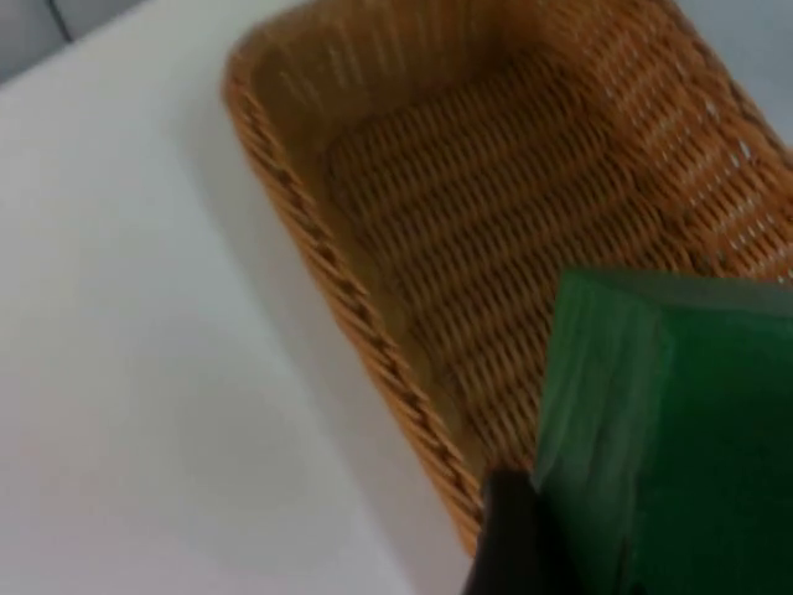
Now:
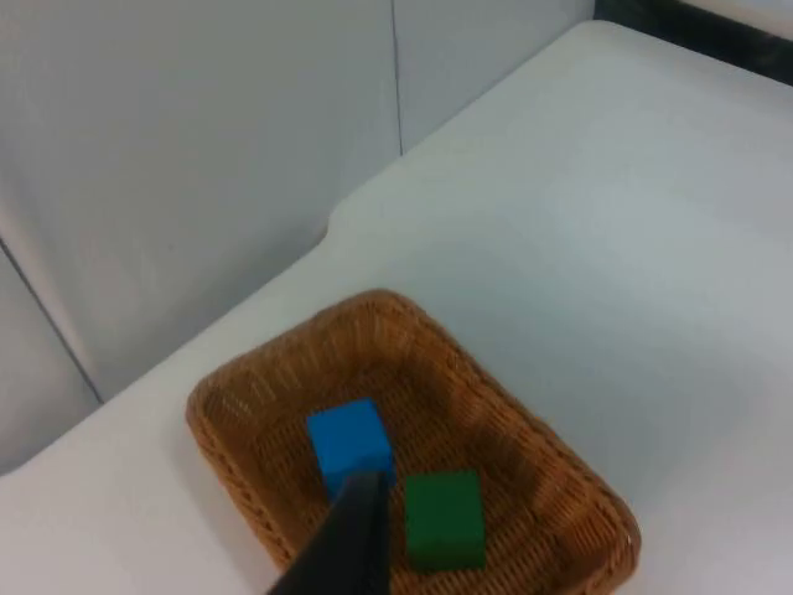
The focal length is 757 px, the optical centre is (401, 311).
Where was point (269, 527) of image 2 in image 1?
[365, 316]
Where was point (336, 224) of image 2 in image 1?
out of view
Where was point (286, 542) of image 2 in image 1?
[395, 346]
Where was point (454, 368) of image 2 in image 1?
[687, 82]
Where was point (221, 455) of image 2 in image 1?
[283, 174]
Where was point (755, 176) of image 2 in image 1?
out of view
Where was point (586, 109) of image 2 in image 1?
out of view
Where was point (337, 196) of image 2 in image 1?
out of view
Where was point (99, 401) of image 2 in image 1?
[65, 35]
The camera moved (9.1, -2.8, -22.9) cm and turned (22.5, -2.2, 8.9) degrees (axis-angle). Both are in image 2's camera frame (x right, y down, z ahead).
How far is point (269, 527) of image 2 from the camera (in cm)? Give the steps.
Match in image 1: (365, 316)
Lens distortion: small
Corrected for the turn = (365, 316) rotated by (-22.5, 2.2, -8.9) degrees = (418, 633)
Shift in x = 418 − 269 = 149 px
Pixels from centre = 418 − 401 = 17 px
Depth = (focal length × move right − pixels from centre × move ahead) / shift = (757 × 9.1 − 17 × (-22.9)) / 149 = (6888.7 − (-389.3)) / 149 = 7278 / 149 = 48.8 cm
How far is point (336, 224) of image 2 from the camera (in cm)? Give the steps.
Match in image 1: out of view, so can't triangulate
Estimated depth ≈ 77.4 cm
